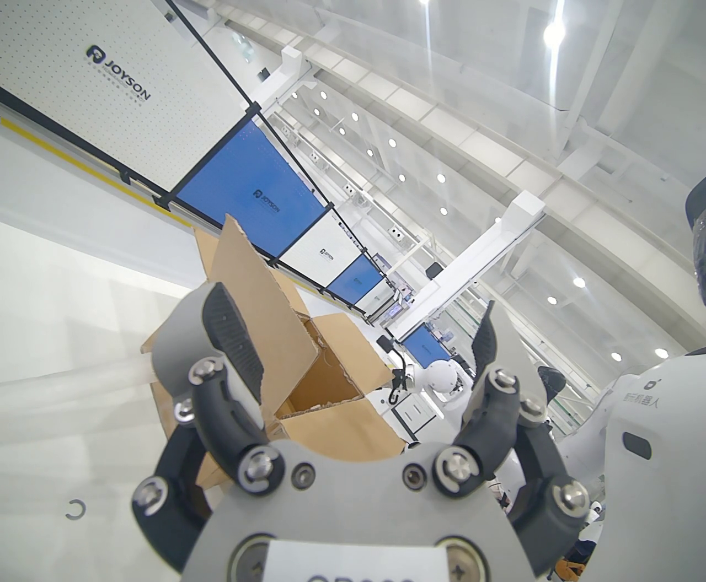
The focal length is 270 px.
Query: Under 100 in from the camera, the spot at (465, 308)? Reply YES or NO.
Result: NO
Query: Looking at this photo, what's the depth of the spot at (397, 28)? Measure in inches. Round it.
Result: 199 in
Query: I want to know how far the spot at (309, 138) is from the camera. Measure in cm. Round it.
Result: 719 cm
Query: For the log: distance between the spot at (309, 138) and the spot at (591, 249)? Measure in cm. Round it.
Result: 715 cm
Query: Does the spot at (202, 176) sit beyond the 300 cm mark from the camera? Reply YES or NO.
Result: NO
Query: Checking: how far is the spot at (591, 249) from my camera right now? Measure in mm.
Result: 4767 mm
